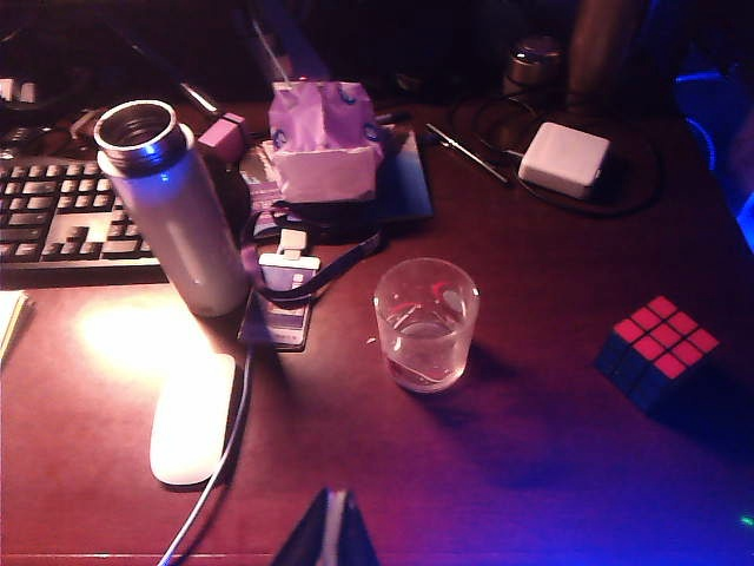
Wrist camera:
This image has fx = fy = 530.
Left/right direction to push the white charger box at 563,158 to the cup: left.
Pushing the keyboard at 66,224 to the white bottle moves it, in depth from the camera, closer
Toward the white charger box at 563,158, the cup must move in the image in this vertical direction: up.
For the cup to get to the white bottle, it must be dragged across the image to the left.
